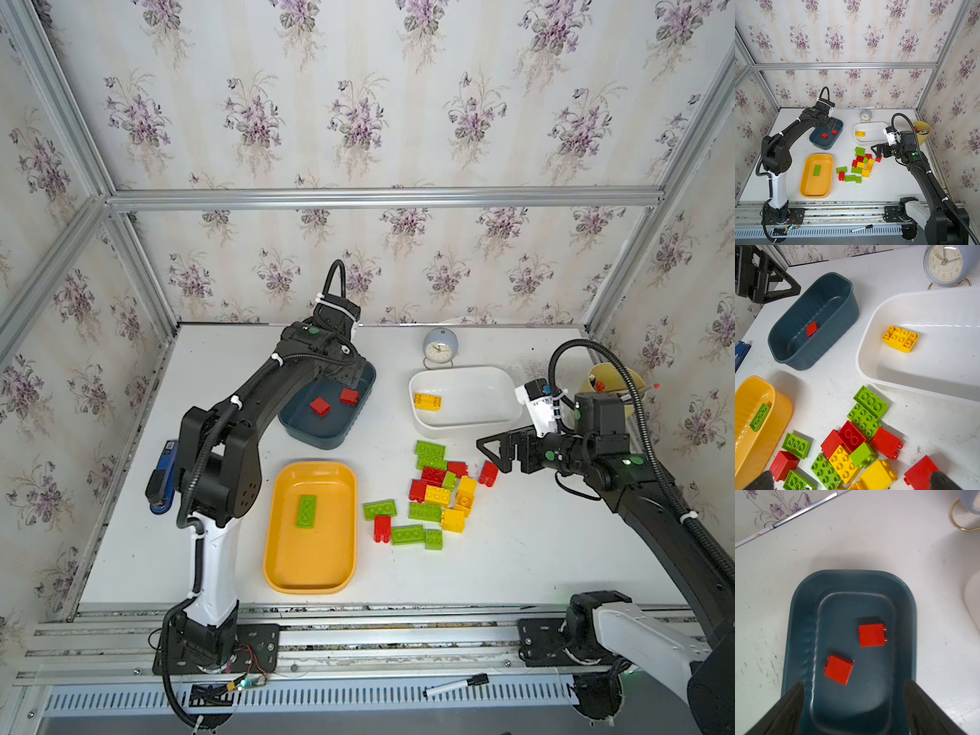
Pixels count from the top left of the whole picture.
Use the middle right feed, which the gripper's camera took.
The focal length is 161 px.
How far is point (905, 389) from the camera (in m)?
0.215
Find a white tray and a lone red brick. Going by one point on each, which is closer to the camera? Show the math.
White tray: at (978, 364), depth ≈ 24.5 cm
Lone red brick: at (918, 475), depth ≈ 20.2 cm
Comparison: 20.2 < 24.5
Closer: lone red brick
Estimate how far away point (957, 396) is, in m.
0.242
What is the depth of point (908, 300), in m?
0.283
